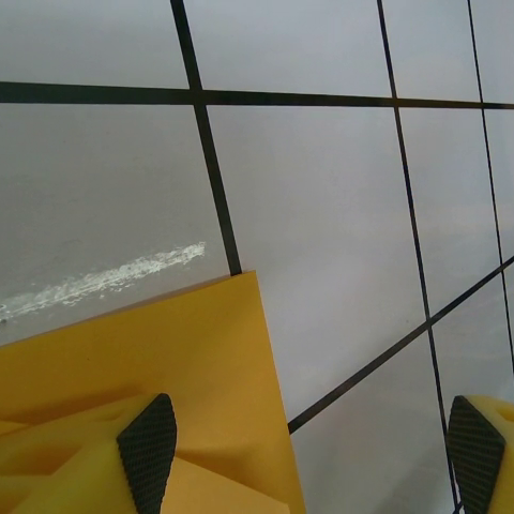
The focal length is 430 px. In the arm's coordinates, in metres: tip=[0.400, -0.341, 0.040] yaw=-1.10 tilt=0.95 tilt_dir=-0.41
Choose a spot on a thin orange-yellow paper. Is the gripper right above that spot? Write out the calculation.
Thin orange-yellow paper: at (196, 347)
Going straight down, the gripper lands at: (229, 392)
Offset right in the image ≈ -0.010 m
Offset up in the image ≈ 0.013 m
Image right, in the arm's axes = (cos(yaw), sin(yaw)) = (cos(-1.10), sin(-1.10)) = (0.454, -0.891)
Image up, in the arm's axes = (-sin(yaw), cos(yaw)) = (0.891, 0.454)
Move = offset right × image right + offset up × image up = -0.010 × (0.454, -0.891) + 0.013 × (0.891, 0.454) = (0.007, 0.015) m
New position = tip + move = (0.400, -0.341) + (0.007, 0.015) = (0.407, -0.326) m
Length of the move = √(0.007² + 0.015²) = 0.017 m
Lined up (within 0.02 m)? 0.017 < 0.02, so yes
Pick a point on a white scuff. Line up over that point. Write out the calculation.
White scuff: at (110, 281)
Going straight down, the gripper lands at: (229, 392)
Offset right in the image ≈ -0.032 m
Offset up in the image ≈ 0.029 m
Image right, in the arm's axes = (cos(yaw), sin(yaw)) = (cos(-1.10), sin(-1.10)) = (0.454, -0.891)
Image up, in the arm's axes = (-sin(yaw), cos(yaw)) = (0.891, 0.454)
Move = offset right × image right + offset up × image up = -0.032 × (0.454, -0.891) + 0.029 × (0.891, 0.454) = (0.011, 0.042) m
New position = tip + move = (0.400, -0.341) + (0.011, 0.042) = (0.411, -0.299) m
Length of the move = √(0.011² + 0.042²) = 0.043 m
Lined up already (within 0.02 m)? 0.043 ≥ 0.02, so no
